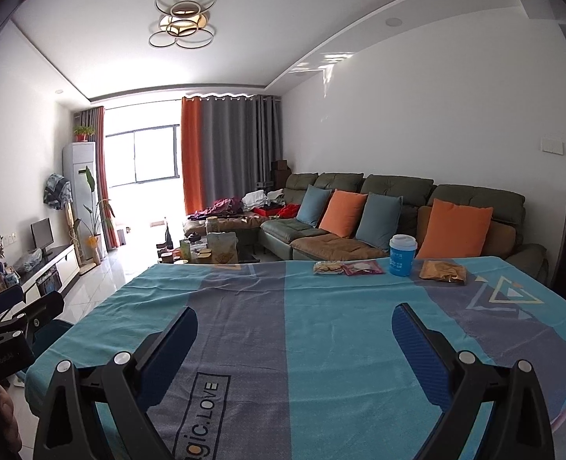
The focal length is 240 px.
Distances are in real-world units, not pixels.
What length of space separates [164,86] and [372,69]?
2.885 m

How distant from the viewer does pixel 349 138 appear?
252.5 centimetres

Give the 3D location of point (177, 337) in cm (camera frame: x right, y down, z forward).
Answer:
(-4.3, 4.3, 8.3)

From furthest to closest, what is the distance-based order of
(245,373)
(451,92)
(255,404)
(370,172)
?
(370,172)
(451,92)
(245,373)
(255,404)

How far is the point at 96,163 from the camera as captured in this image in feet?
9.011

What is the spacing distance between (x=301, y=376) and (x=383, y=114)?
2404mm

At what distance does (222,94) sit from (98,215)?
9.080 ft

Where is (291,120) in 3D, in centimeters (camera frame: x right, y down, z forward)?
(12.6, -183.6, 374.4)

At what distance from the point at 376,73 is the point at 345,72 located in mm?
551

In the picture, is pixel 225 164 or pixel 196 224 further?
pixel 225 164

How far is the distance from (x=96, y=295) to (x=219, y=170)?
106.45 inches

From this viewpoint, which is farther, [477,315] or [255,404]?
[477,315]

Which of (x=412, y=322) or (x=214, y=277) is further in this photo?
(x=214, y=277)

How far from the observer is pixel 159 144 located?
13.551ft

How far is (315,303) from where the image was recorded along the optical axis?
377 millimetres

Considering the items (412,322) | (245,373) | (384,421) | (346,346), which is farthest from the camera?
(346,346)

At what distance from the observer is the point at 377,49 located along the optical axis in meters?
1.846

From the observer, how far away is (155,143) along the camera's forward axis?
4089 millimetres

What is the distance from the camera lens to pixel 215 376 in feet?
0.727

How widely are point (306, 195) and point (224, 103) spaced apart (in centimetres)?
236.8

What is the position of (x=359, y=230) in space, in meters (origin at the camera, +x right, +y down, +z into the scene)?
(0.598, 0.000, 1.817)

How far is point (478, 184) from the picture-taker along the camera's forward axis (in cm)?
124.3

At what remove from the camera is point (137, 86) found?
2.585 m
